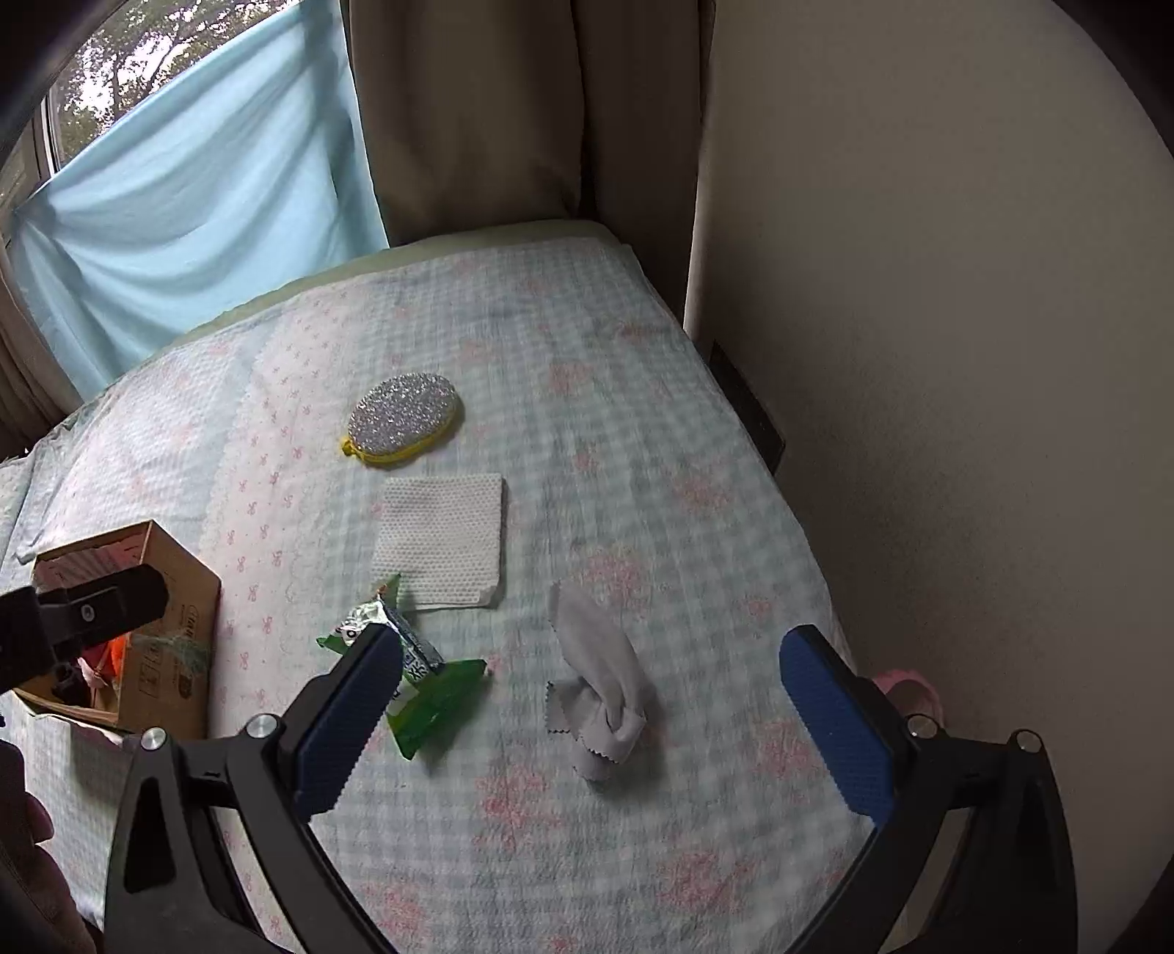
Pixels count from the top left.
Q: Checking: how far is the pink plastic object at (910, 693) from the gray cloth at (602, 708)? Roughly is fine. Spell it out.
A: three hundred nine millimetres
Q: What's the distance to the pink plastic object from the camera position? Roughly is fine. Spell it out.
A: three hundred ten millimetres
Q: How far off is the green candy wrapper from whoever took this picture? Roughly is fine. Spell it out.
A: two hundred twenty-eight millimetres
